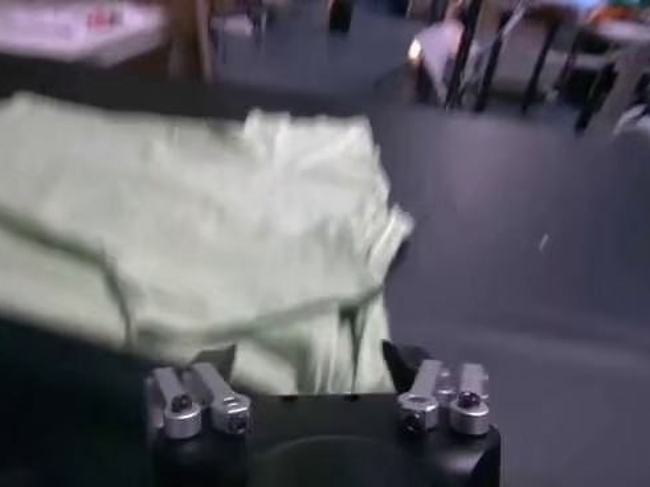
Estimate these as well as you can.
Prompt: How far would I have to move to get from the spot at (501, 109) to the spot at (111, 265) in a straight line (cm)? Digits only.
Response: 330.8

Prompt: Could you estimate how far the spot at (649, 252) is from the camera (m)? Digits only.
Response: 0.427

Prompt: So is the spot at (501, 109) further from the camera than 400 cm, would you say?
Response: No

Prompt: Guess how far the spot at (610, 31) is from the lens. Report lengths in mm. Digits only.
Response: 1349

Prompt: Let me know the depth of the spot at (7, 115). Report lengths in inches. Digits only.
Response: 21.4

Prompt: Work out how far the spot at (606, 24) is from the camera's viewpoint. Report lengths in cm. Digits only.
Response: 141.1

